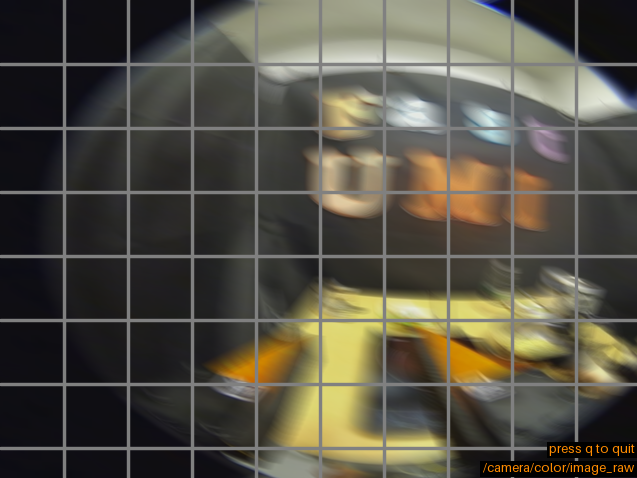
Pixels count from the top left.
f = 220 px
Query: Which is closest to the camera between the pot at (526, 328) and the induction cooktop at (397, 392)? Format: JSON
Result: {"answer": "induction cooktop"}
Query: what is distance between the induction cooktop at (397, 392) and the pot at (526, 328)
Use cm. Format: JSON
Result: {"answer_cm": 48.0}
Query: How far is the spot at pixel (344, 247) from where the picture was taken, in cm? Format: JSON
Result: {"answer_cm": 93.6}
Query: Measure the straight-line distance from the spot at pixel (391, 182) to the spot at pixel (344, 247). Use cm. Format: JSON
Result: {"answer_cm": 38.1}
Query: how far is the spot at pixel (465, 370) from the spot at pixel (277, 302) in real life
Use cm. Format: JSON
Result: {"answer_cm": 111.3}
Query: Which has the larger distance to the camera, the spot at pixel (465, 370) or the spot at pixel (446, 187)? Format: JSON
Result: {"answer": "spot at pixel (446, 187)"}
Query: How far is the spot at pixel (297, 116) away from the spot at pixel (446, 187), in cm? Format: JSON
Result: {"answer_cm": 84.5}
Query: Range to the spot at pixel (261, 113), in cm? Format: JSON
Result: {"answer_cm": 91.3}
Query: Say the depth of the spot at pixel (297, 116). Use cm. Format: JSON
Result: {"answer_cm": 94.5}
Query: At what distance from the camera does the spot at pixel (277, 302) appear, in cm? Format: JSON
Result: {"answer_cm": 109.2}
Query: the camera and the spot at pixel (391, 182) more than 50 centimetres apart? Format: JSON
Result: {"answer": true}
